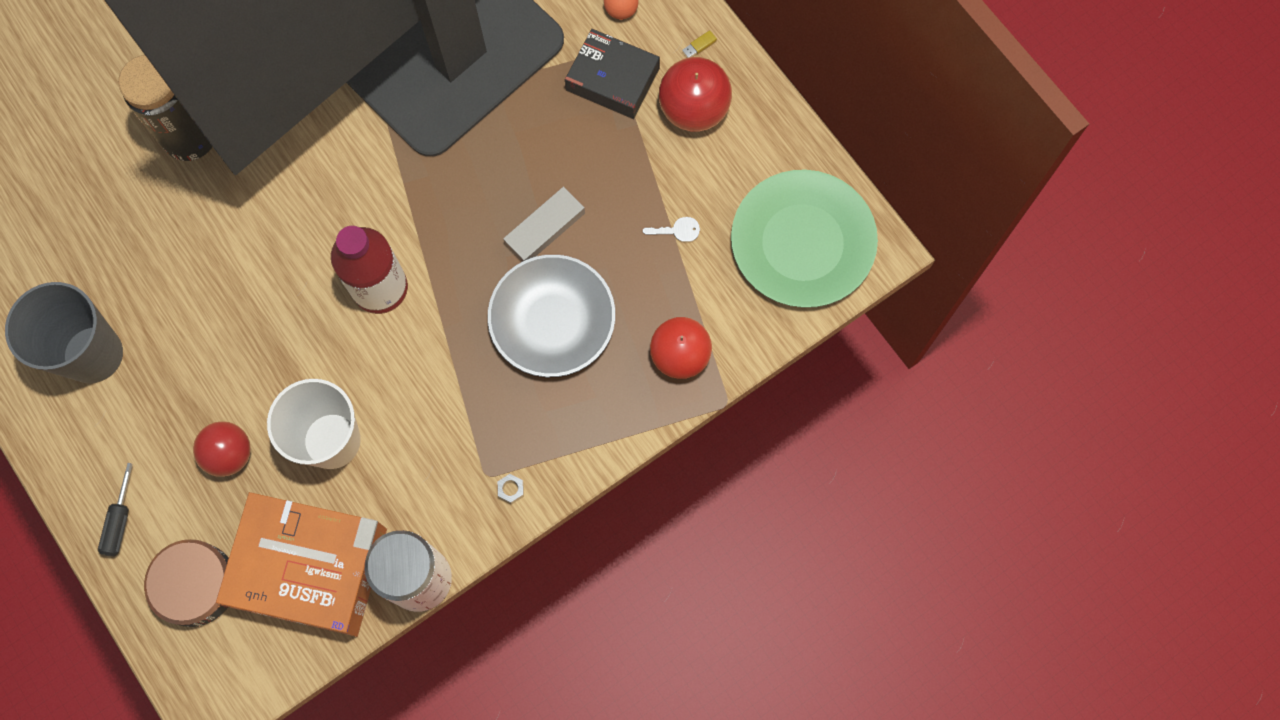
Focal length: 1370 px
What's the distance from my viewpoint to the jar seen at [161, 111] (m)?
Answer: About 1.40 meters
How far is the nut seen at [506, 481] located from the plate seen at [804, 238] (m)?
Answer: About 0.42 meters
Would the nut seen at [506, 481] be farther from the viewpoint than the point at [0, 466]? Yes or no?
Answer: No
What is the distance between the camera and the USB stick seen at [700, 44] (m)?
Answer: About 1.55 meters
